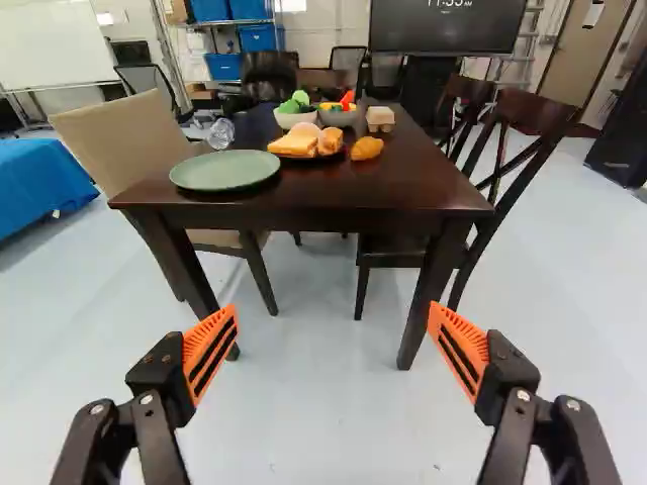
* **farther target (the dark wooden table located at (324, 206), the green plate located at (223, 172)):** the green plate
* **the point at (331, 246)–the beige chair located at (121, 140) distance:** 1.002 metres
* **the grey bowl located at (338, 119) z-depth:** 0.885 metres
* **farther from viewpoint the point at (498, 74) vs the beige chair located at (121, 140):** the point at (498, 74)
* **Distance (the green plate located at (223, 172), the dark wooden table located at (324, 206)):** 0.291 metres
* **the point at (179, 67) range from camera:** 3.163 metres
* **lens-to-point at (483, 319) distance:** 1.053 metres
